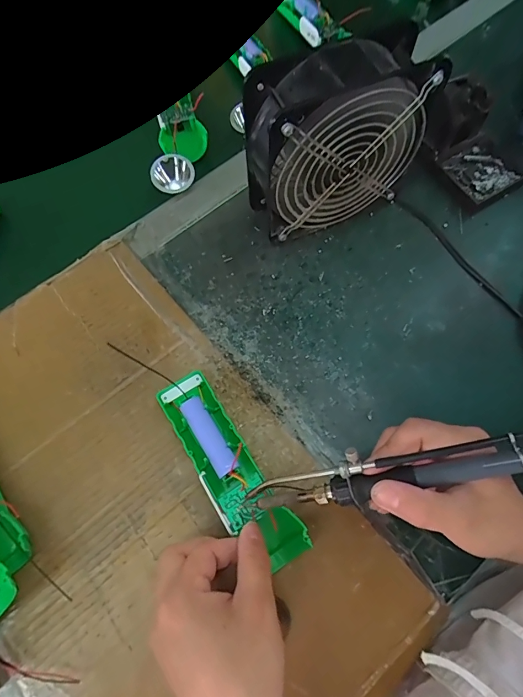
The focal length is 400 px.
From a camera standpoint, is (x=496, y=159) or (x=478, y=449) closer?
(x=478, y=449)

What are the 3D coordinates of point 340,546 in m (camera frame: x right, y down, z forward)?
(0.059, 0.149, 0.299)

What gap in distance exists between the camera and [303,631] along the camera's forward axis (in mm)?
282

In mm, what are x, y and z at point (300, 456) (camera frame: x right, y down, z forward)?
(32, 88, 323)

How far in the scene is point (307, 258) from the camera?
0.38 metres

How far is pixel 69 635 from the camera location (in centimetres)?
27.9

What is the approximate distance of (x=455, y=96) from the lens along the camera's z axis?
33.6 cm

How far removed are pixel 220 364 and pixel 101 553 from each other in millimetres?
170

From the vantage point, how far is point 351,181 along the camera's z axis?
33.7 centimetres

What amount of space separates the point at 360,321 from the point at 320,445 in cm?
11.9

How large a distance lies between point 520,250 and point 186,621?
0.40 m

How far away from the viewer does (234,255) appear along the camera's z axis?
1.256 ft

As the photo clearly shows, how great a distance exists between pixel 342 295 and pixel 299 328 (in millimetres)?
52

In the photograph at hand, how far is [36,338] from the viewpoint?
1.143 ft

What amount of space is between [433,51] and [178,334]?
1.371 ft

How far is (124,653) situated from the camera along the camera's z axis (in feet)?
0.90

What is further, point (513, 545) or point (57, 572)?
point (57, 572)

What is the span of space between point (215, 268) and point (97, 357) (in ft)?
0.44

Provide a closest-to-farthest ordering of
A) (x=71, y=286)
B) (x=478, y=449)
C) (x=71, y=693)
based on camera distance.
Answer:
(x=478, y=449), (x=71, y=693), (x=71, y=286)

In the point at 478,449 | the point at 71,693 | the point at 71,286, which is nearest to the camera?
the point at 478,449

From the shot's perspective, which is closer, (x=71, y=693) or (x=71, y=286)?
(x=71, y=693)

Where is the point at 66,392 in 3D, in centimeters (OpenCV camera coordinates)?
(-16.5, 3.8, 33.6)

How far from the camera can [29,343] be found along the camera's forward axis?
34.7cm
